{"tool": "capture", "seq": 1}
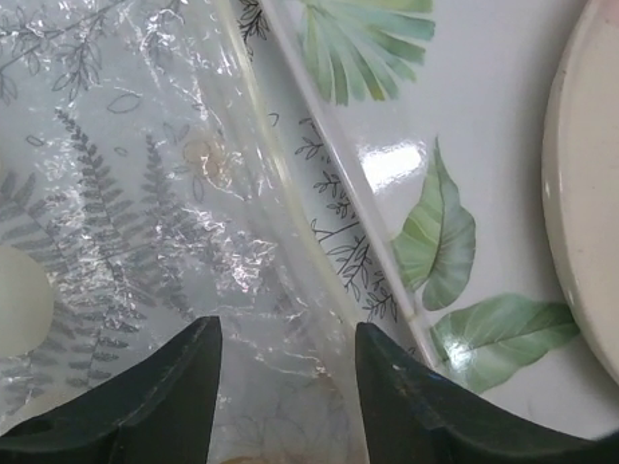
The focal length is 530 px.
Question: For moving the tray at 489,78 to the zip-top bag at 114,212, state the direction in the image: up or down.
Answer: Down

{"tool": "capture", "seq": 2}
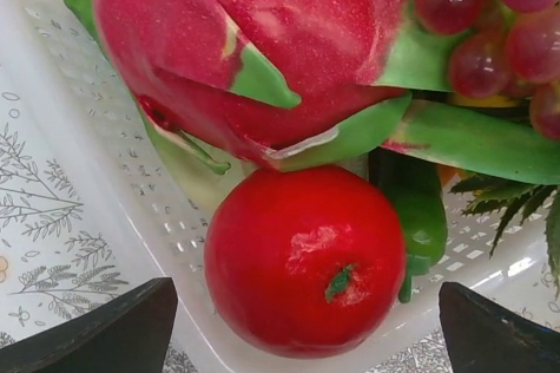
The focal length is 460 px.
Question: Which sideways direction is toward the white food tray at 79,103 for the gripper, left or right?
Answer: Left

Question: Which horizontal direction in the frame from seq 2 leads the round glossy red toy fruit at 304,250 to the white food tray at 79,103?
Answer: Left

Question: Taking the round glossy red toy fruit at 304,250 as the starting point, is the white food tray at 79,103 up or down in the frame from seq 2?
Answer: Up

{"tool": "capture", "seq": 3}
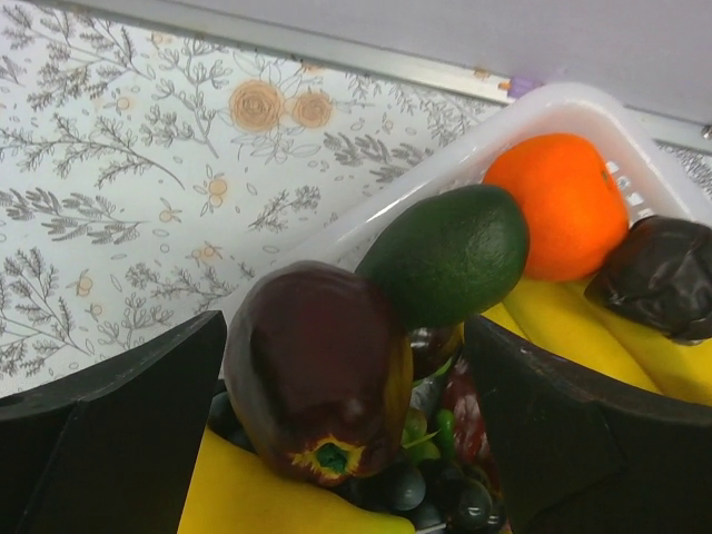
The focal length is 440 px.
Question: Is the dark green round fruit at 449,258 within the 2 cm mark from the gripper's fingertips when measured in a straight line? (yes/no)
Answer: No

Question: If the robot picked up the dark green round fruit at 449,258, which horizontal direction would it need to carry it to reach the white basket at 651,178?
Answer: Right

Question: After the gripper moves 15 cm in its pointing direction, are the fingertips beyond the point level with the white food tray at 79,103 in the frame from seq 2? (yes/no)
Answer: Yes

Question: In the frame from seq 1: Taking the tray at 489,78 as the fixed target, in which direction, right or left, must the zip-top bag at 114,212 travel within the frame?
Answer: Right

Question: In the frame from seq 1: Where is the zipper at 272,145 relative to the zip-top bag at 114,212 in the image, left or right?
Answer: Right

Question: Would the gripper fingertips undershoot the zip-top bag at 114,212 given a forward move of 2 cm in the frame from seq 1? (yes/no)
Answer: Yes

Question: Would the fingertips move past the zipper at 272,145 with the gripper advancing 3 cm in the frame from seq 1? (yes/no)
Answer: No

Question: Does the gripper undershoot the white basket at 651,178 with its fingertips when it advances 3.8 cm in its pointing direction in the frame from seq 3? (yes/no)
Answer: Yes

